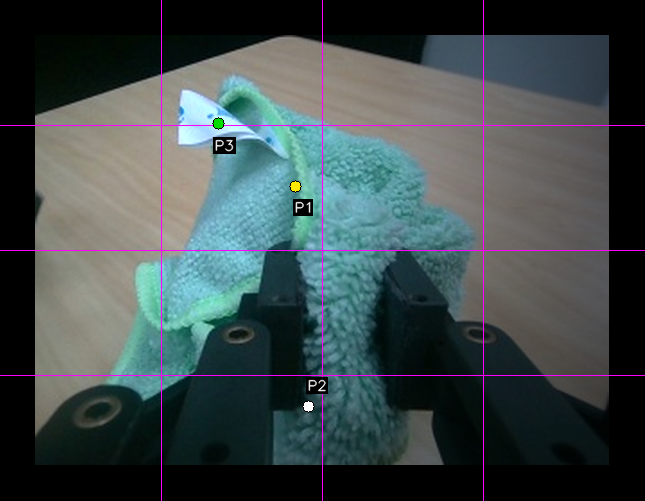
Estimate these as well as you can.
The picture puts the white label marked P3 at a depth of 0.11 metres.
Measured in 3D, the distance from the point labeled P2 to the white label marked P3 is 0.08 metres.
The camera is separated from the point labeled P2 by 0.08 metres.
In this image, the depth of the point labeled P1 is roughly 0.11 metres.
